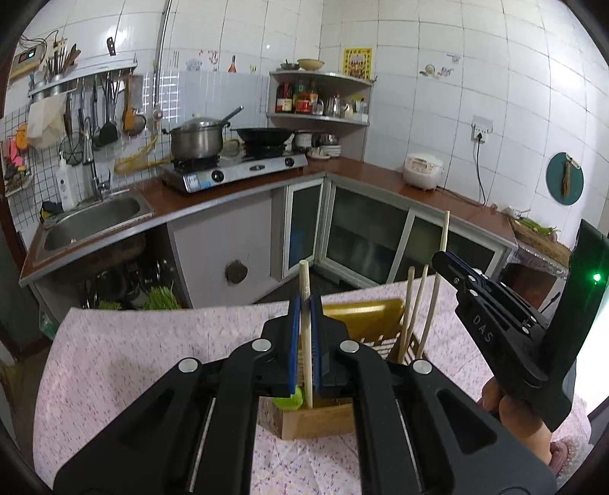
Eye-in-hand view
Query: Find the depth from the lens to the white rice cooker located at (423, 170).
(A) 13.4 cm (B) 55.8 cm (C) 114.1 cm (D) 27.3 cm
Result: C
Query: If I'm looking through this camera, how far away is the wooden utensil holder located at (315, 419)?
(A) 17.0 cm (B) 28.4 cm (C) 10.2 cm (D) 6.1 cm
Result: A
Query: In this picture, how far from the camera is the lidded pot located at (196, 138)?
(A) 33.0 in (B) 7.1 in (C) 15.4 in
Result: A
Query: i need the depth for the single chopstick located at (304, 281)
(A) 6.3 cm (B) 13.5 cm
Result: B
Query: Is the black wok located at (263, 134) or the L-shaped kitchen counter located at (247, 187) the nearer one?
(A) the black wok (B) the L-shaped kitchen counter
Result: B
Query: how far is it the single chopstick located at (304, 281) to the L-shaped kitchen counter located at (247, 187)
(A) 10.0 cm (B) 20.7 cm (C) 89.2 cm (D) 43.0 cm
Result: C
